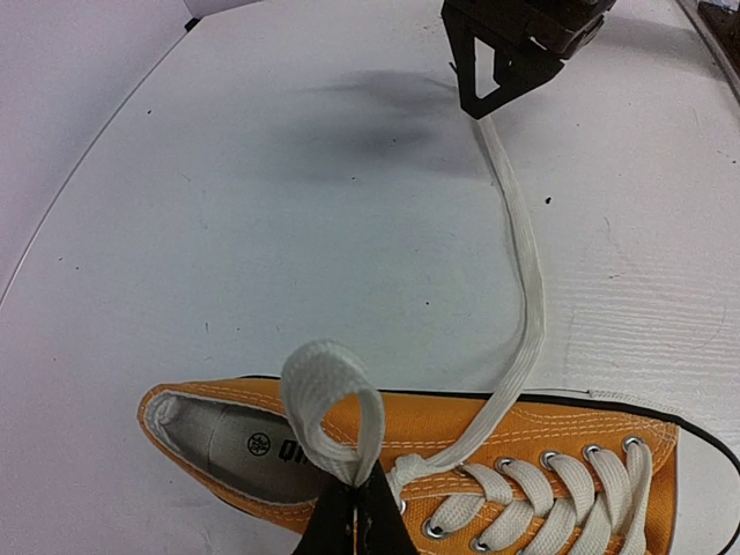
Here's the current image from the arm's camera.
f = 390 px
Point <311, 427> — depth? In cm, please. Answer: Point <311, 427> sits about 8.8 cm away.
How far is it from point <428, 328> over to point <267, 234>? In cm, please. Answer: approx 12.3 cm
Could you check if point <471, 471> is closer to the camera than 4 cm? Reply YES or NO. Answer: NO
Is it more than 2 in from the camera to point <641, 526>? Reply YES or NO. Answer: YES
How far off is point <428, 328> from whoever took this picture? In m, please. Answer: It's 0.196 m away.
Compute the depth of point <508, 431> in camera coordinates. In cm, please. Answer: 12.8 cm or so.
